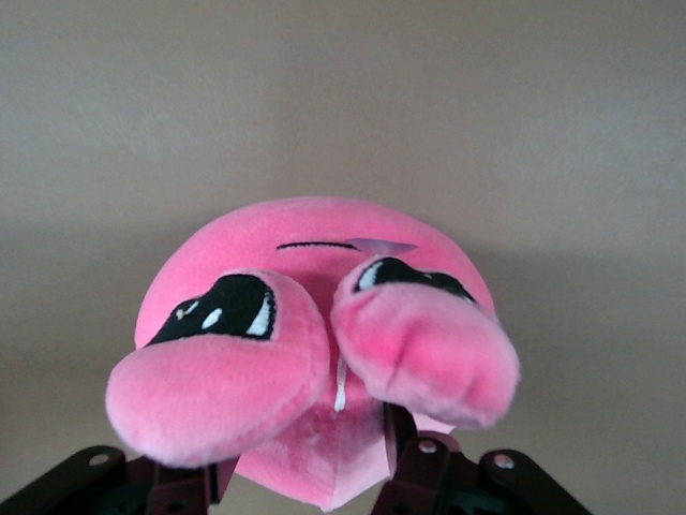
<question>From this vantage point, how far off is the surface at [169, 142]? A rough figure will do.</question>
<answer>27 centimetres</answer>
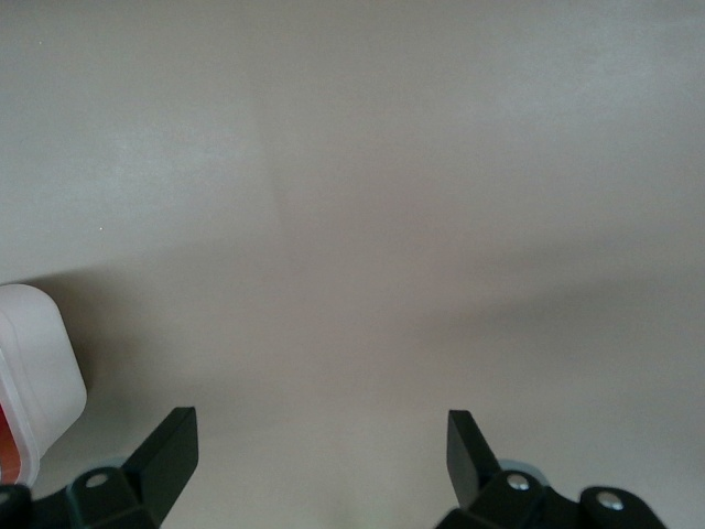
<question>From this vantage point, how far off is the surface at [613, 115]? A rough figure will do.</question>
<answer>50 centimetres</answer>
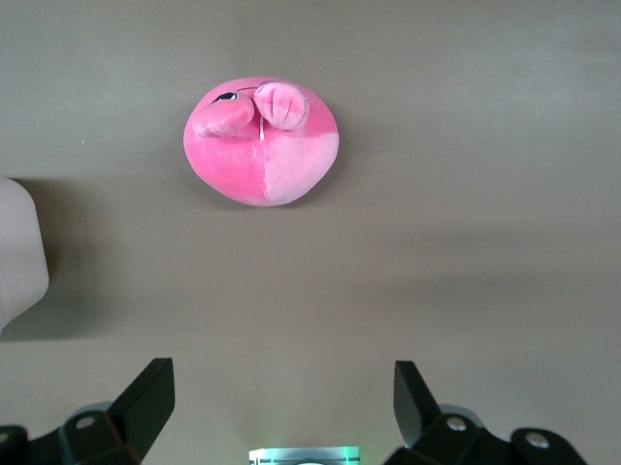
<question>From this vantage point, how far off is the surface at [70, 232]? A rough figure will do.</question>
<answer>56 centimetres</answer>
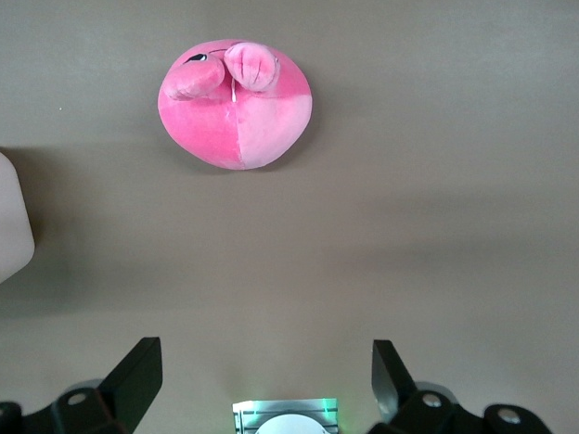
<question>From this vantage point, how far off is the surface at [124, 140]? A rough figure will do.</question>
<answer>53 centimetres</answer>
